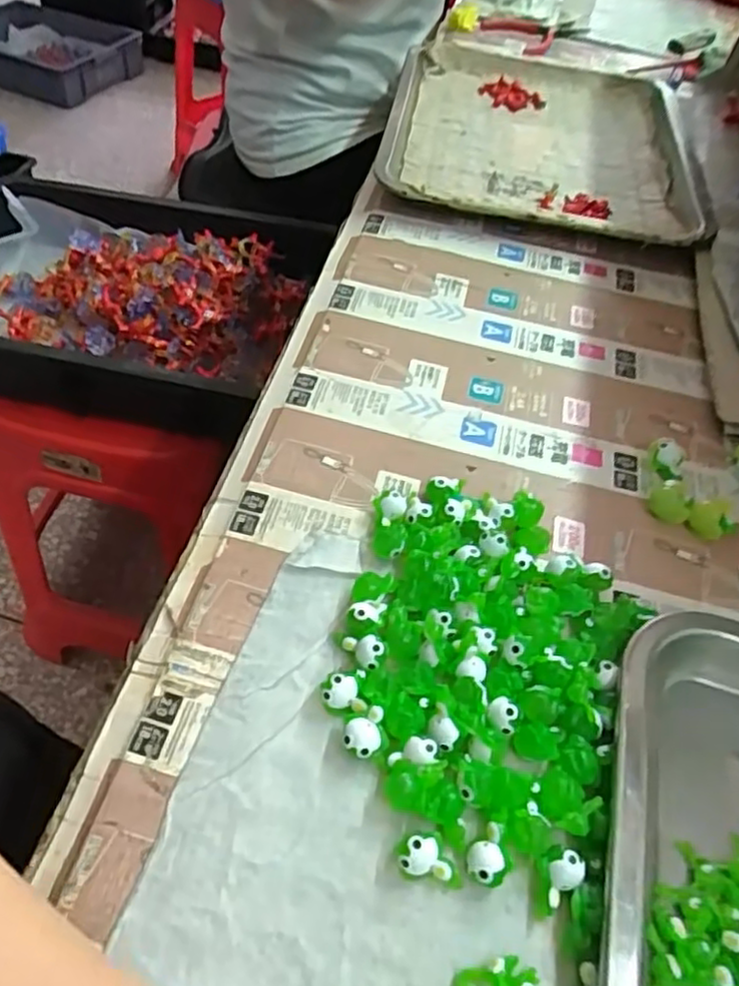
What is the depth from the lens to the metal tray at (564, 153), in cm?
59.7
